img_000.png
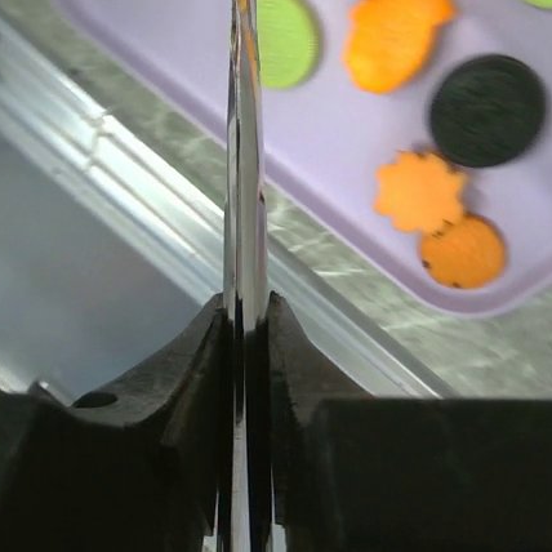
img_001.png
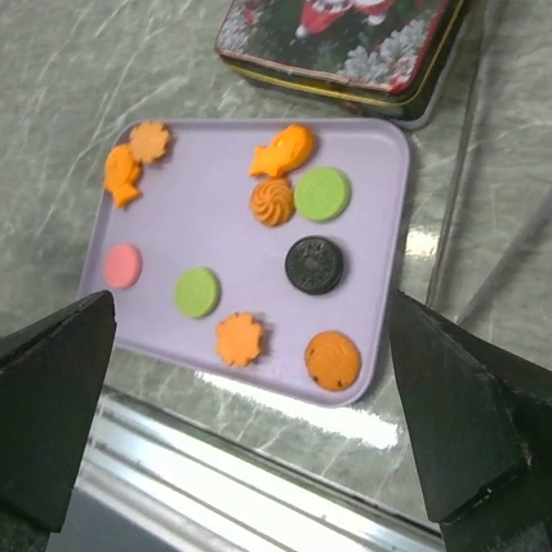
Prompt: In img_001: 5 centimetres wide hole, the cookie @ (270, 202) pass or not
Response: Yes.

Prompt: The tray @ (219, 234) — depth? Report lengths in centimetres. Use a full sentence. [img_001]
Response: Relative to the camera, the tray @ (219, 234) sits at a depth of 45.0 centimetres.

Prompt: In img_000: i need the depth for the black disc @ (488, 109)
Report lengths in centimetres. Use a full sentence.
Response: The z-distance from the camera to the black disc @ (488, 109) is 20.0 centimetres.

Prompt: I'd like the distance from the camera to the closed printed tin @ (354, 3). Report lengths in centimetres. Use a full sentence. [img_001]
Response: The estimated depth of the closed printed tin @ (354, 3) from the camera is 35.6 centimetres.

